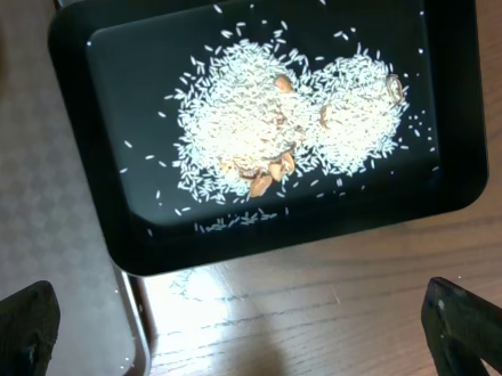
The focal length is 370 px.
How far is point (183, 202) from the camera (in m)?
0.292
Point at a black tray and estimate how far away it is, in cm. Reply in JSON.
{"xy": [151, 23], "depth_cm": 26.6}
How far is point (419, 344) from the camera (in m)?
0.328
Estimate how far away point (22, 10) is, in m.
0.261
